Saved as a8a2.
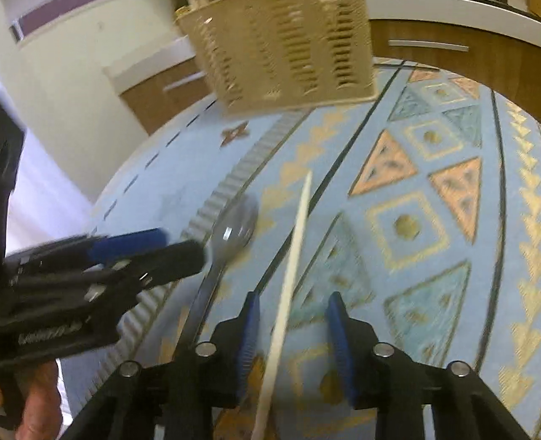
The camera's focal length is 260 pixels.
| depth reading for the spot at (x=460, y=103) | 20.5 centimeters |
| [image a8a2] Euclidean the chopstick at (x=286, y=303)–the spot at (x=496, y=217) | 15.1 centimeters |
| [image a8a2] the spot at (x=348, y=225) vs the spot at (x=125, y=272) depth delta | 5.5 centimeters |
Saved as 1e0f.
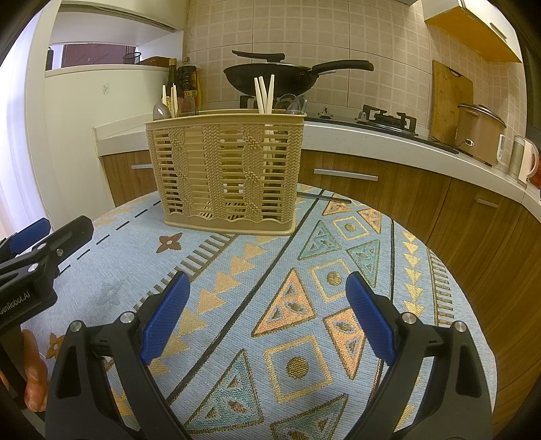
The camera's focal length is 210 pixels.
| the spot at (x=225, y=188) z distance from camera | 23.1 centimeters |
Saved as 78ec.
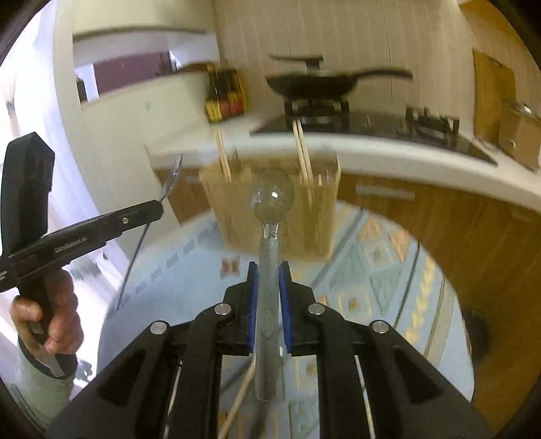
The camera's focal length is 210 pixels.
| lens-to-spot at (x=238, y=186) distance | 25.9 centimeters |
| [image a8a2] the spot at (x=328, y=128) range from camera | 22.8 centimeters |
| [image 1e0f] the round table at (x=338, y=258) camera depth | 22.9 centimeters |
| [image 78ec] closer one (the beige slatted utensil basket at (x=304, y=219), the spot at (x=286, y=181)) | the spot at (x=286, y=181) |
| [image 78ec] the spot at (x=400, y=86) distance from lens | 63.8 centimeters |
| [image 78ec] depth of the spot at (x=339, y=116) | 58.9 centimeters |
